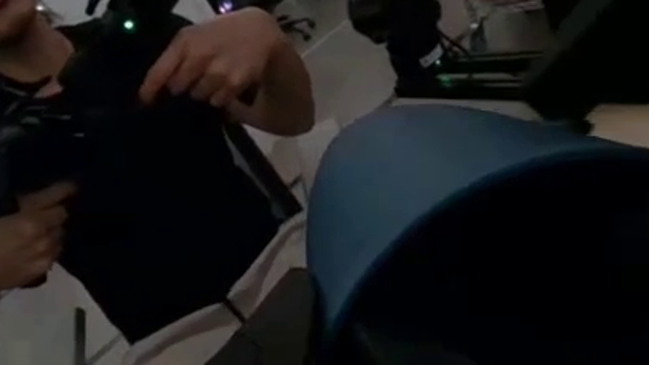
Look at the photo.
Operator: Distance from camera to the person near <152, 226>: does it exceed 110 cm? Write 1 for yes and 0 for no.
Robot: 0
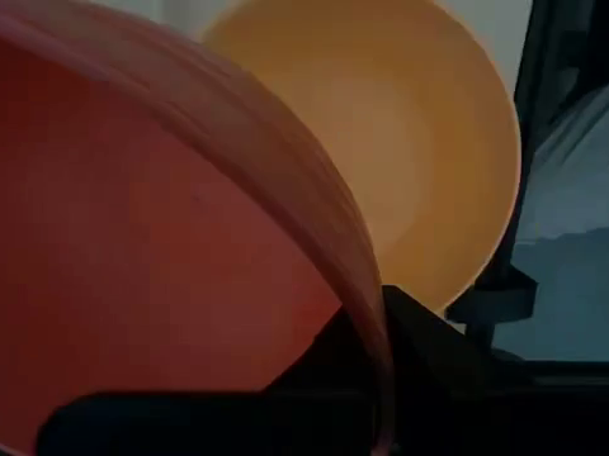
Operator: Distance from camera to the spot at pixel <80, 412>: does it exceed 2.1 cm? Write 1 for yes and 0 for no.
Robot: 1
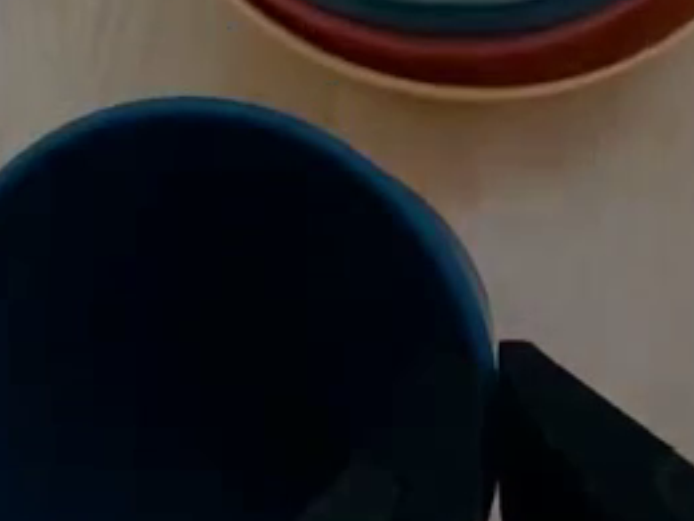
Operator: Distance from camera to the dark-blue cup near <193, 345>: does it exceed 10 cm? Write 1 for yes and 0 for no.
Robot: 1
